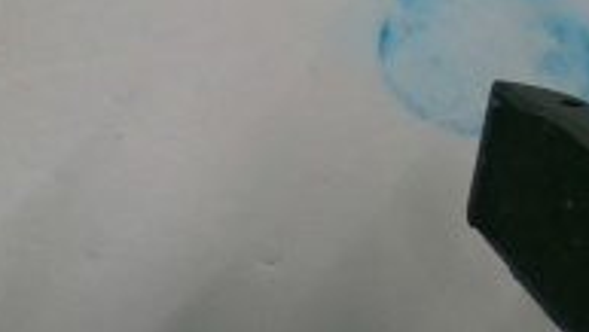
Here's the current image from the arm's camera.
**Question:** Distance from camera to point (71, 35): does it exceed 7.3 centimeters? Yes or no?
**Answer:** Yes.

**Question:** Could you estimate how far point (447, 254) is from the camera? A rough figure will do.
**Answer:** 13 centimeters.

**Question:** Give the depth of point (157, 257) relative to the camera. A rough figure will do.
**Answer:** 13 centimeters.

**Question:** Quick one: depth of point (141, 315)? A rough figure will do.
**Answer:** 12 centimeters.

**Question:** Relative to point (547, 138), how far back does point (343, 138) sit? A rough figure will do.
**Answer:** 5 centimeters.

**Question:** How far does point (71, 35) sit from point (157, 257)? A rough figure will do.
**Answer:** 7 centimeters.

